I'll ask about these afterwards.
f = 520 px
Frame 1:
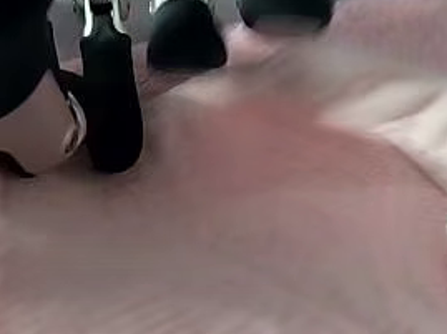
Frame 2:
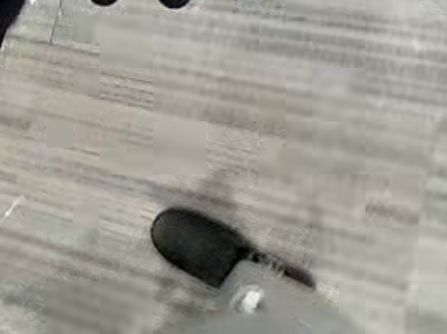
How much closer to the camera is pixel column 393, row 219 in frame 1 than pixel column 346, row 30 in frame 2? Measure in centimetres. 47.8cm
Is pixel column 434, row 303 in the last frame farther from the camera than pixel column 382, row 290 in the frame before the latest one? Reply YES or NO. YES
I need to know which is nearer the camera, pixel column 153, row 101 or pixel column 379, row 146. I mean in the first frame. pixel column 153, row 101
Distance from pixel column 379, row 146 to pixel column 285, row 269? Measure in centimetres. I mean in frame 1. 5.2cm
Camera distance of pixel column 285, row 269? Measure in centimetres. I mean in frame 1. 14.3cm
